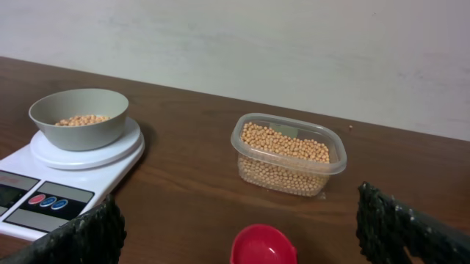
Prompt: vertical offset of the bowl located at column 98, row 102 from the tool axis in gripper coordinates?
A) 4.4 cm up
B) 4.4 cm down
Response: B

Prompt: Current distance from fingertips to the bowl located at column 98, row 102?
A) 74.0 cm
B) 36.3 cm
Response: B

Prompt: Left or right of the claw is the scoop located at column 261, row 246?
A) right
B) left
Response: A

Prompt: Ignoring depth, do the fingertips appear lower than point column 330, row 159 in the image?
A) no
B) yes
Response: B

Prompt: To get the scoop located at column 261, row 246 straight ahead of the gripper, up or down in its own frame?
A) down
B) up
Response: A

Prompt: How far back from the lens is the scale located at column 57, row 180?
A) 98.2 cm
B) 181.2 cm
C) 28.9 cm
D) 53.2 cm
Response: C

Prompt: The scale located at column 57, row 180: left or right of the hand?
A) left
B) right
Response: A

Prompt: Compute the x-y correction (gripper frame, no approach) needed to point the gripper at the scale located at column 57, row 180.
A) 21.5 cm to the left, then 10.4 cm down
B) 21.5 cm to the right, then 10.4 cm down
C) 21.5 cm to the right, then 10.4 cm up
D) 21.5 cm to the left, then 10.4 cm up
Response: A

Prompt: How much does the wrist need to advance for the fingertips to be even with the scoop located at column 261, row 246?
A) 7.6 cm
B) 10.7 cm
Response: B

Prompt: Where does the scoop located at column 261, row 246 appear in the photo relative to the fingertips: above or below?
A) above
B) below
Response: B

